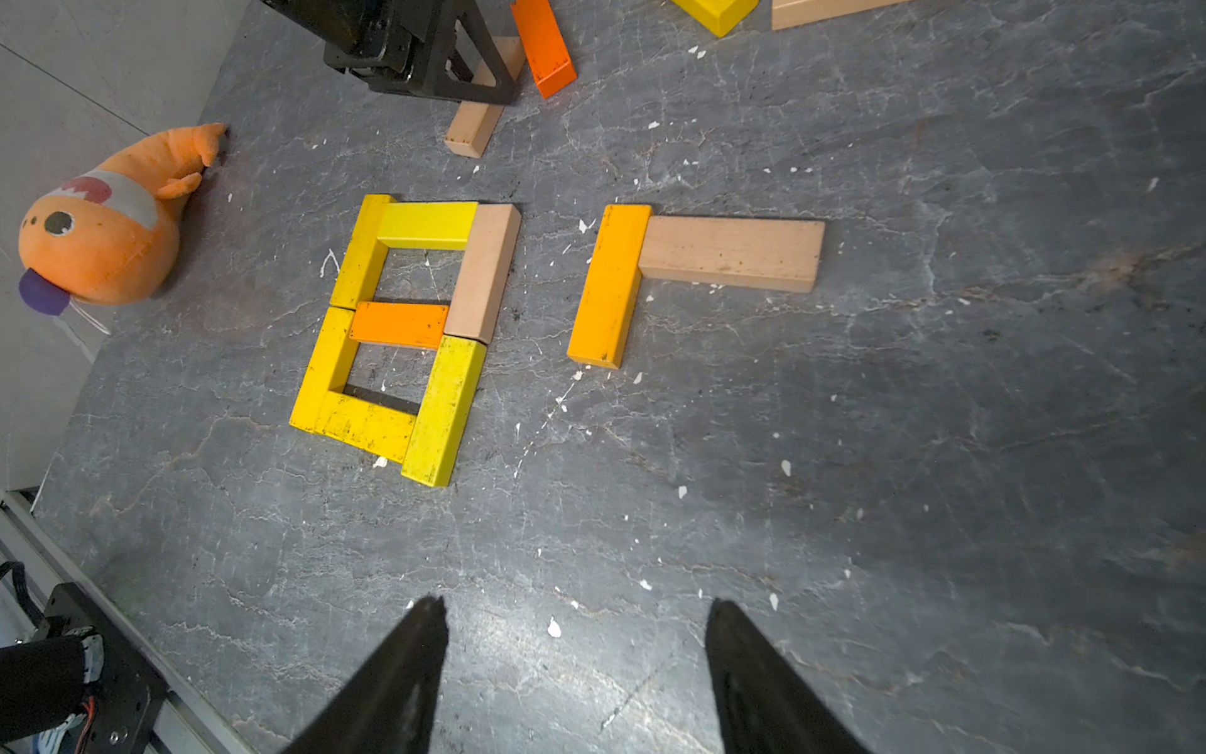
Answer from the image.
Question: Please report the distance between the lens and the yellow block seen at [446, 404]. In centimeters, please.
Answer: 27.1 centimeters

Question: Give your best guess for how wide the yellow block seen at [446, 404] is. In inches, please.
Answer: 1.3 inches

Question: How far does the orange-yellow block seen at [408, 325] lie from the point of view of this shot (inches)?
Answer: 11.8 inches

